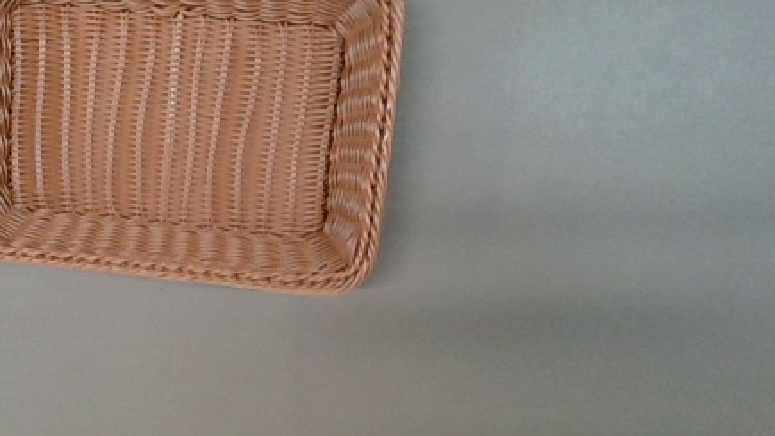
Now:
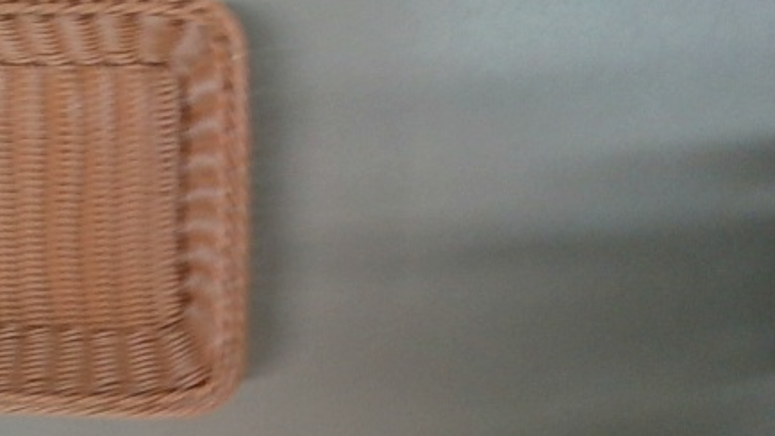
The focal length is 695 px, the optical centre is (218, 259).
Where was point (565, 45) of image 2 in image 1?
[638, 36]
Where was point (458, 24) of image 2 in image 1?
[556, 13]
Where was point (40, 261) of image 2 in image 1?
[213, 173]
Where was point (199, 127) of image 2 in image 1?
[356, 75]
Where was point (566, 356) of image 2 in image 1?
[625, 286]
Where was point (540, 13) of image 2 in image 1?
[620, 10]
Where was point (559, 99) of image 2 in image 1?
[631, 77]
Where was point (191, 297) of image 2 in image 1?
[334, 209]
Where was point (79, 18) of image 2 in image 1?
out of view
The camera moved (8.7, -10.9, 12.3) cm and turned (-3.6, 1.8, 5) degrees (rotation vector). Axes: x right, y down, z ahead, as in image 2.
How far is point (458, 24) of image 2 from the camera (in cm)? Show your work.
Same point in image 1: (556, 13)
Lens distortion: small
Corrected for the turn = (556, 13) rotated by (3.6, -1.8, -5) degrees = (513, -62)
Shift in y = -62 - 24 = -86 px
Pixels from centre = -62 - 259 = -321 px
Depth = (focal length × move down - pixels from centre × move ahead) / shift = (695 × (-10.9) - (-321) × 12.3) / (-86) = (-7575.5 - (-3948.3)) / (-86) = -3627.2 / (-86) = 42.2 cm
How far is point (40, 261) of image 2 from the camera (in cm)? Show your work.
Same point in image 1: (213, 173)
Lens distortion: small
Corrected for the turn = (213, 173) rotated by (3.6, -1.8, -5) degrees = (182, 130)
Shift in x = 182 - 40 = 142 px
Pixels from centre = 182 - 218 = -36 px
Depth = (focal length × move right - pixels from centre × move ahead) / shift = (695 × 8.7 - (-36) × 12.3) / 142 = (6046.5 - (-442.8)) / 142 = 6489.3 / 142 = 45.7 cm
